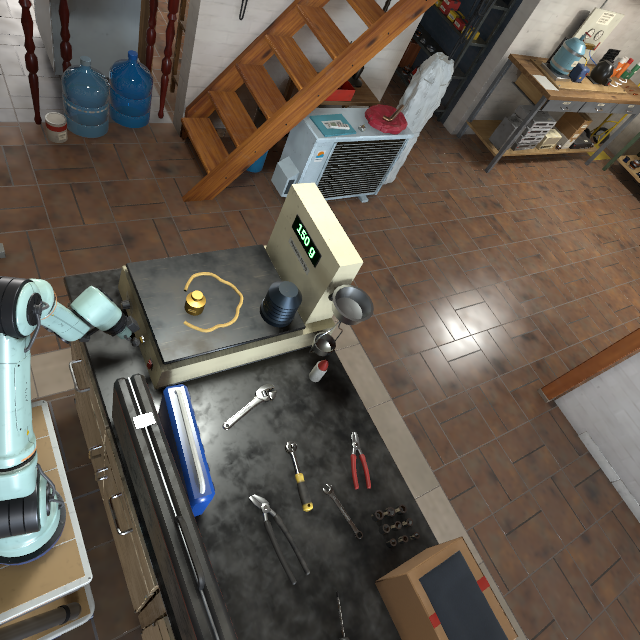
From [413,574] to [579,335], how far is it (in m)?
3.320

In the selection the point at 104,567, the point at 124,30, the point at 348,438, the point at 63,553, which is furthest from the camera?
the point at 124,30

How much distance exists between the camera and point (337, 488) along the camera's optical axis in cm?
141.6

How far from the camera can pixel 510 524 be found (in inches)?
106.35

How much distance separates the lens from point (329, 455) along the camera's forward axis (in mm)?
1464

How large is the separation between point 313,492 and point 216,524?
285 millimetres

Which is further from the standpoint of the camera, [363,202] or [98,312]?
[363,202]

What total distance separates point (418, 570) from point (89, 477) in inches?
60.22

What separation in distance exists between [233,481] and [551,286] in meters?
3.637

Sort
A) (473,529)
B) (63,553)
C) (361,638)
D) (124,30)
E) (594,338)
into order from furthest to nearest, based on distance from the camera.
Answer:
(594,338)
(124,30)
(473,529)
(361,638)
(63,553)

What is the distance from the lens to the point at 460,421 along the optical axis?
2974 millimetres

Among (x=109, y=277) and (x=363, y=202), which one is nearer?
(x=109, y=277)

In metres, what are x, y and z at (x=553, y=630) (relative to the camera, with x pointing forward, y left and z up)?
(2.452, -1.182, -1.572)

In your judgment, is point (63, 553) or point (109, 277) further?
point (109, 277)

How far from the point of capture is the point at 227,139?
3.659 metres

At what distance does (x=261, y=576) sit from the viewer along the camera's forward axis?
3.995 ft

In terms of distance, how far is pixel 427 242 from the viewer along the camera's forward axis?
384.2 centimetres

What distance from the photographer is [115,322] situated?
1.256 m

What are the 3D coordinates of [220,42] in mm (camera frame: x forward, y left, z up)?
(3029, 622, 1735)

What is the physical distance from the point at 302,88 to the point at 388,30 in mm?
575

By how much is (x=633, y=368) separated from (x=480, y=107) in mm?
3003

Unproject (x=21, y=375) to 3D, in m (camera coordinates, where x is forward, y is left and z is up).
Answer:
(0.862, 0.531, -0.099)

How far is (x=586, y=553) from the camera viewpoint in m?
2.775
